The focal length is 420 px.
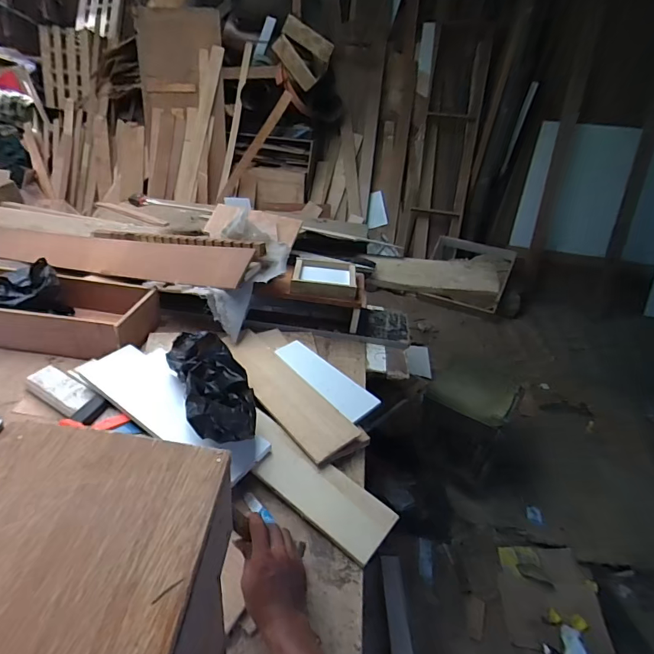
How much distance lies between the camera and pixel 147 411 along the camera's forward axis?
88.8cm

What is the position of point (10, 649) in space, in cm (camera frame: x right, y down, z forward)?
(-15.9, 16.2, 20.6)

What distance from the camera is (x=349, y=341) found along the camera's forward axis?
4.086ft

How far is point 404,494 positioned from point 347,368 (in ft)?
2.63

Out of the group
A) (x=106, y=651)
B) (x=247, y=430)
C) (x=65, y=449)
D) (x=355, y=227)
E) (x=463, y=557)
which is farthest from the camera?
(x=355, y=227)

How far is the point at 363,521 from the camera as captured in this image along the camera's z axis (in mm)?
761

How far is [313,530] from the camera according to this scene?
2.450ft

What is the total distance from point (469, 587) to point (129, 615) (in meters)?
1.54

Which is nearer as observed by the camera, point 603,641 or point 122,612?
point 122,612

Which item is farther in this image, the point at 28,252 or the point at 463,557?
the point at 463,557

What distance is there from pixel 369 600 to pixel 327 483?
743 millimetres

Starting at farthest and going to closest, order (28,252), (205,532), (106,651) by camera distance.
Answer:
(28,252)
(205,532)
(106,651)

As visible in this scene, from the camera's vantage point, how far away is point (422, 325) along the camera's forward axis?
290.4cm

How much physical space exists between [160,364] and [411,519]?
1.13 metres

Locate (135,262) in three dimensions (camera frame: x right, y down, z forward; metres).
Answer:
(-0.574, -0.192, 1.259)

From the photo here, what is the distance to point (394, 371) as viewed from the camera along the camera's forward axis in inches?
46.35

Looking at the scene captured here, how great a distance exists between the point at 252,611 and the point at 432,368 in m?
2.04

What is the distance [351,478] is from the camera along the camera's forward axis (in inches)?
33.99

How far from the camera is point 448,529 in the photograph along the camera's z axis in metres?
1.59

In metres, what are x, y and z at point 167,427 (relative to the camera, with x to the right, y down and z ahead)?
(-0.326, 0.205, 0.853)

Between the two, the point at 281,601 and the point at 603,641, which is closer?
the point at 281,601

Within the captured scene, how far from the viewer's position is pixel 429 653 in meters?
1.25

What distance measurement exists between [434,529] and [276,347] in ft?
3.28
